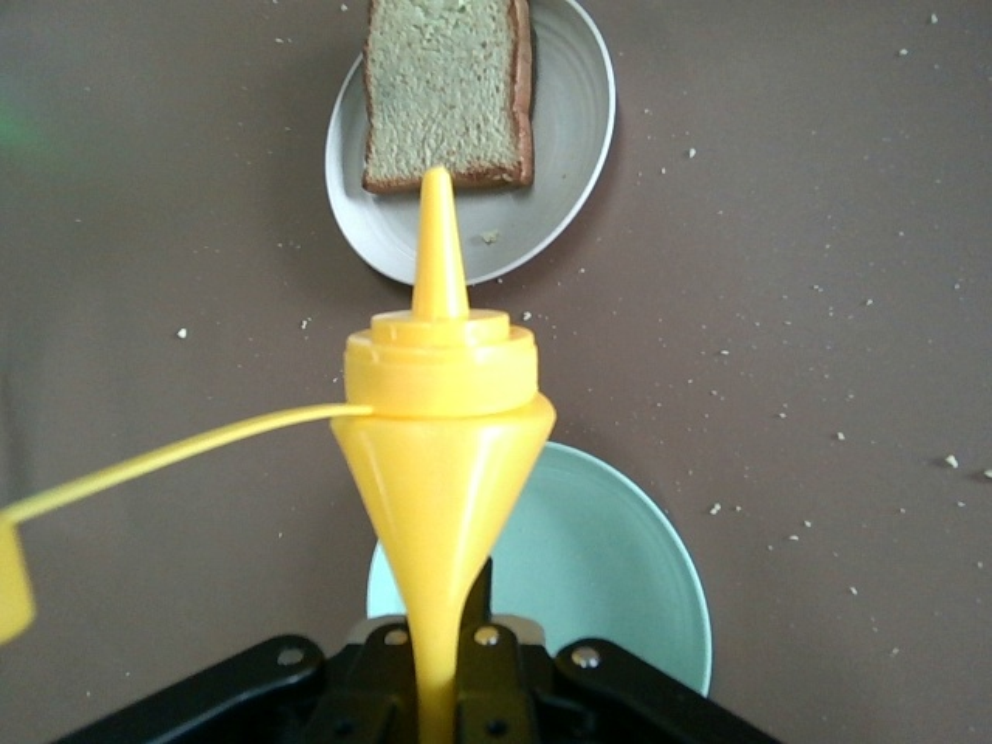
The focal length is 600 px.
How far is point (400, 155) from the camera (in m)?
0.38
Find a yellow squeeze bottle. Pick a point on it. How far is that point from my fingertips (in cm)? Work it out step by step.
Where the fingertips would meet: pixel (460, 593), depth: about 16.4 cm
Yellow squeeze bottle: pixel (442, 456), depth: about 10.9 cm
Ahead = object depth - fingertip depth = 10.9 - 16.4 = -5.5 cm
Right of the fingertips: about 0.0 cm
Down from the fingertips: about -4.5 cm
Total distance = sqrt(ahead^2 + right^2 + down^2) = sqrt((-5.5)^2 + 0.0^2 + (-4.5)^2) = 7.1 cm
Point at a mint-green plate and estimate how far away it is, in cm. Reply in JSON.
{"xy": [591, 561], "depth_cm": 33.1}
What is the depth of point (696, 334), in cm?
32.5
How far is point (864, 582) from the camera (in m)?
0.28
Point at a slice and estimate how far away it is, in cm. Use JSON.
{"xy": [445, 61], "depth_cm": 36.2}
